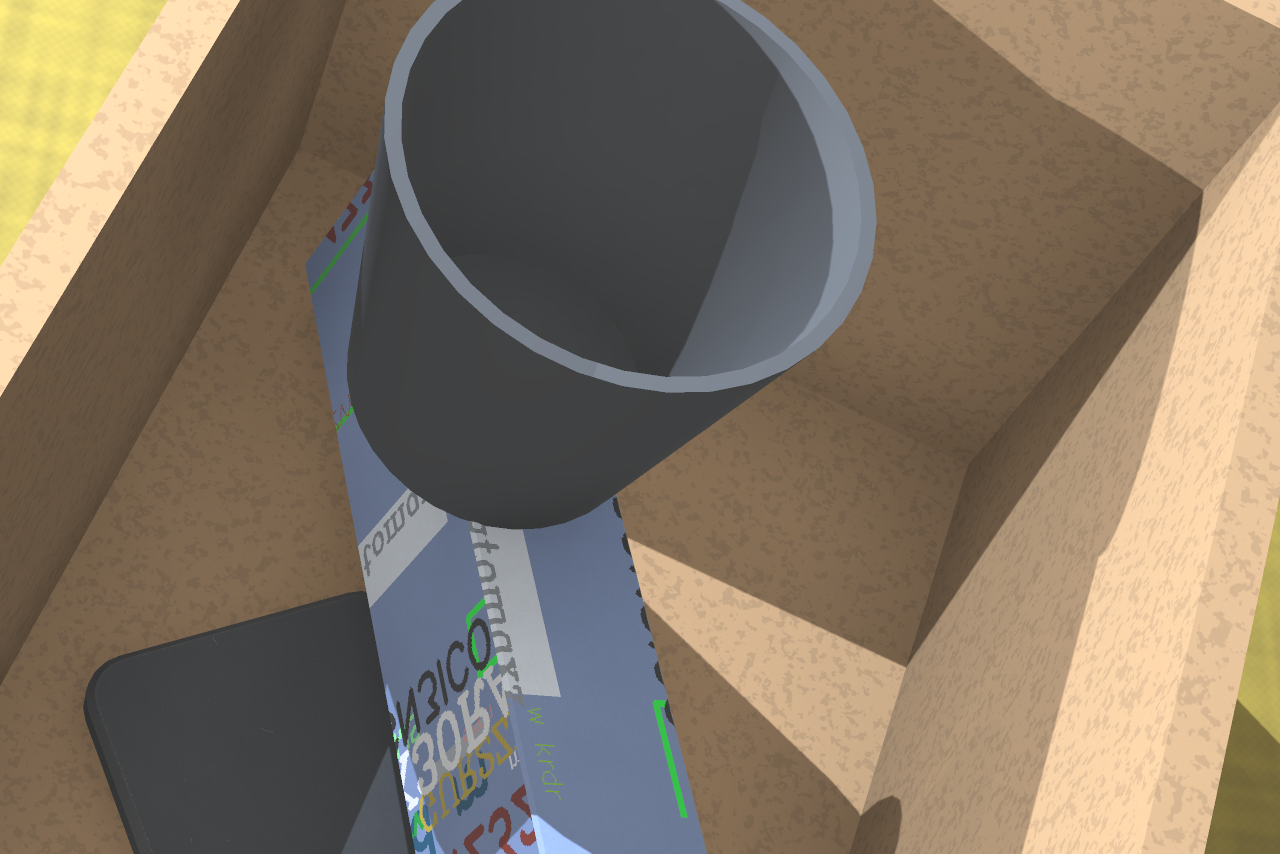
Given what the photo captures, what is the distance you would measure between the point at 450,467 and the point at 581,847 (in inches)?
2.97

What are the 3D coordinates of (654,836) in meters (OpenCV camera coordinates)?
(0.003, 0.078, 0.470)

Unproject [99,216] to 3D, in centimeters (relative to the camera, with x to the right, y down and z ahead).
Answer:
(-8.1, -3.2, 37.1)

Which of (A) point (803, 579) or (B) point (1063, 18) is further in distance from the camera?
(A) point (803, 579)

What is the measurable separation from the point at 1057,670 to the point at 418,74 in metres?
0.159

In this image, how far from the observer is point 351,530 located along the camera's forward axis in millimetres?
549

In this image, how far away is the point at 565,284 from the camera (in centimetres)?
51.9

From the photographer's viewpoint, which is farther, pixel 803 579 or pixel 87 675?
pixel 803 579

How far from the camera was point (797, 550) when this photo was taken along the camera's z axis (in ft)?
1.909

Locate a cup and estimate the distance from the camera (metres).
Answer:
(595, 242), 0.510 metres

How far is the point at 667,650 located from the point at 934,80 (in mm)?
142

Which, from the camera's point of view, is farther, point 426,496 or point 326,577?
point 326,577

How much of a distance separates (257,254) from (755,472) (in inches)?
5.04

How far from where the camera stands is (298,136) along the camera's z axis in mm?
582

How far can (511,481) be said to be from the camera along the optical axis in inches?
18.32

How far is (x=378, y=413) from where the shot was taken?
47.6 cm

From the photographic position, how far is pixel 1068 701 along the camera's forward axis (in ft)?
1.448

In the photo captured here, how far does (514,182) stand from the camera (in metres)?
0.499
